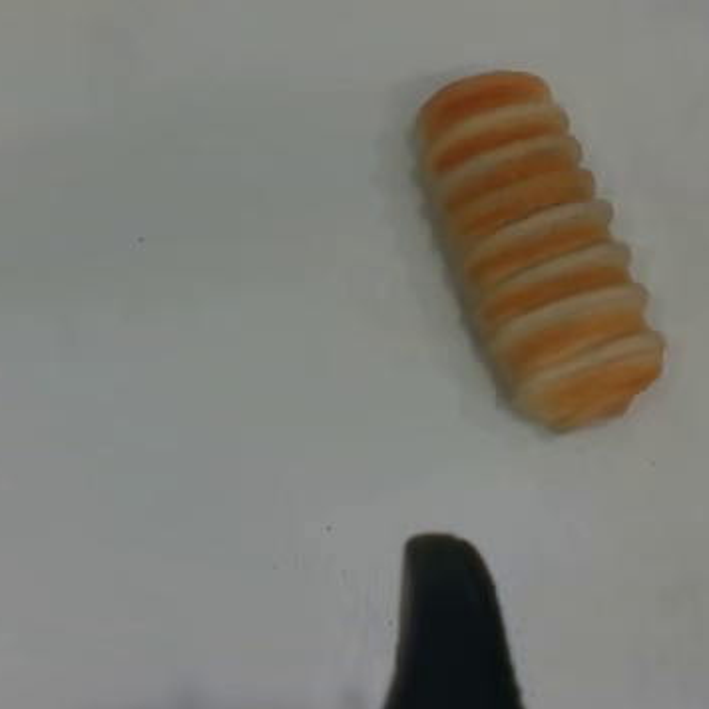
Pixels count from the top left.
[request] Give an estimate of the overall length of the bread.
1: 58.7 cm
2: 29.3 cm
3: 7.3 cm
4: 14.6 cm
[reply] 4
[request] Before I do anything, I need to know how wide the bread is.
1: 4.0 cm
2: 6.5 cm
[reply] 2
